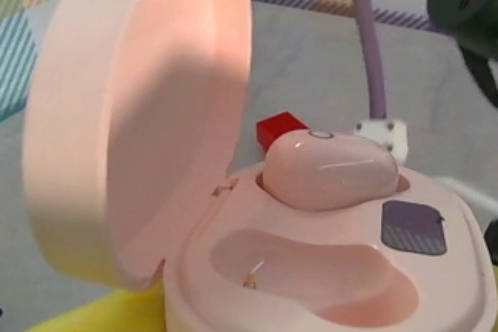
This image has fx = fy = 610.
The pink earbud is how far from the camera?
Approximately 8.6 cm
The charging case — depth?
Approximately 5.7 cm
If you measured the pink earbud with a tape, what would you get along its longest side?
Approximately 2.0 cm
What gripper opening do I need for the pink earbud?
Approximately 1.2 cm
